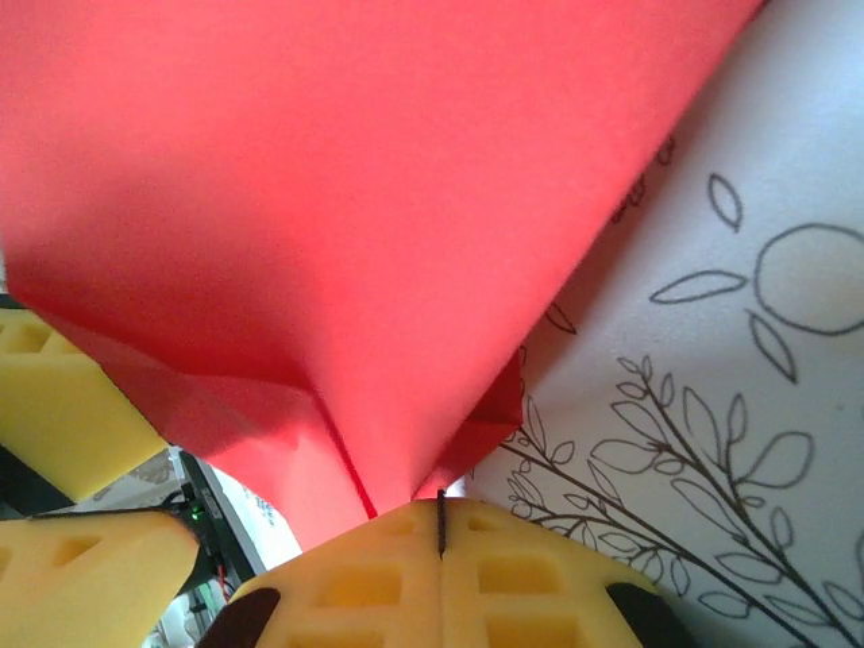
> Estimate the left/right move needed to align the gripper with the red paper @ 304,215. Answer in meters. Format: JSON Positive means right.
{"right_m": -0.019}
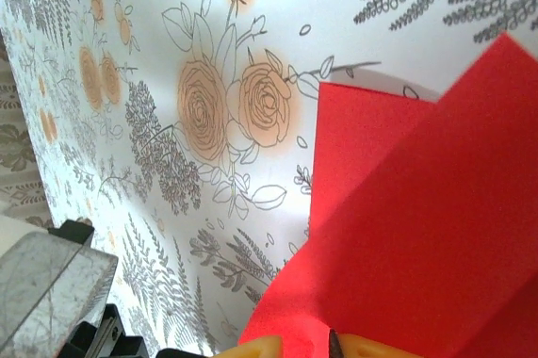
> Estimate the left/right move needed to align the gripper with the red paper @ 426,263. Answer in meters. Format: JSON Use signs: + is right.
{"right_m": 0.024}
